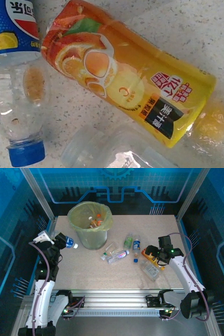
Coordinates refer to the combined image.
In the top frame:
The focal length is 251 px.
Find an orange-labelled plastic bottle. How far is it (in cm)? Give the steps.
Location: (128, 88)
Endpoints: (155, 136), (195, 67)
Span in pixels = sqrt((195 - 155)^2 + (136 - 67)^2) = 80 px
True span: about 5.6 cm
Depth = focal length * true span / span in pixels = 251 * 5.6 / 80 = 17.6 cm
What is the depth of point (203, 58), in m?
0.215
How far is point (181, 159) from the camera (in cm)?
17.9
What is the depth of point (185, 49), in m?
0.220
